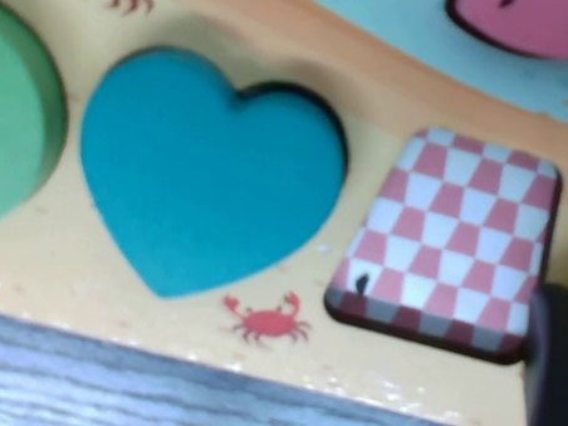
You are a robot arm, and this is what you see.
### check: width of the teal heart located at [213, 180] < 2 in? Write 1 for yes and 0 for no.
1

